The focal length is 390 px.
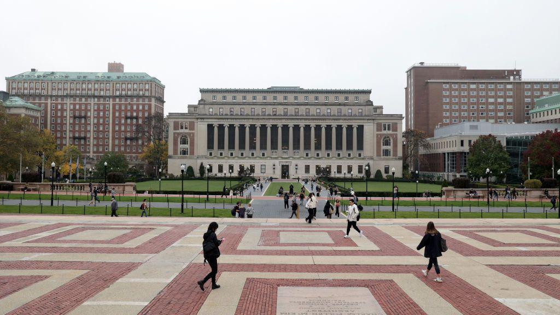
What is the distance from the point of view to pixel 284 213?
116ft

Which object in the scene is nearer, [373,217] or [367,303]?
[367,303]

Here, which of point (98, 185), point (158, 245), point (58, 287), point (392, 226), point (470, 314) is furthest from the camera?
point (98, 185)

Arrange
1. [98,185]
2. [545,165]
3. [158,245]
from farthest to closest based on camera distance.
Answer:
[545,165], [98,185], [158,245]

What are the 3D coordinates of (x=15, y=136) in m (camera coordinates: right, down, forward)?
(-41.98, -3.34, 61.72)

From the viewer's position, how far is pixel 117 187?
57.2 meters

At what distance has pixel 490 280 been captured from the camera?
13125 millimetres

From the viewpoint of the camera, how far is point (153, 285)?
12.3 meters

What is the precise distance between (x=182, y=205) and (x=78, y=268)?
1779 centimetres

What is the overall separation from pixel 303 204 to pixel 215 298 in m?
33.6

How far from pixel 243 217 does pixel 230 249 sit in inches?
452

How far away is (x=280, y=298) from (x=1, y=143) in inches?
2646

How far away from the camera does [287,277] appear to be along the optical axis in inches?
523

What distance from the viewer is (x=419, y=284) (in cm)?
1270

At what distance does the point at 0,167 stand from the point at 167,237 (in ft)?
181

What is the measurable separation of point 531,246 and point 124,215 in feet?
90.2

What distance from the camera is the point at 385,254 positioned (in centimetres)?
1703

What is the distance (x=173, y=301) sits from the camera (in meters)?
11.0

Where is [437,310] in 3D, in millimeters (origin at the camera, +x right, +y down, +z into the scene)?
(4206, 4089, 10398)

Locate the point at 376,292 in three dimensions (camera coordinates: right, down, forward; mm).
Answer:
(2916, 4089, 11742)

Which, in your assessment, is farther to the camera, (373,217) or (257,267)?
(373,217)

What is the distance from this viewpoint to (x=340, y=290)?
1192 cm

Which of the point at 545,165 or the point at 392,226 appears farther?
the point at 545,165
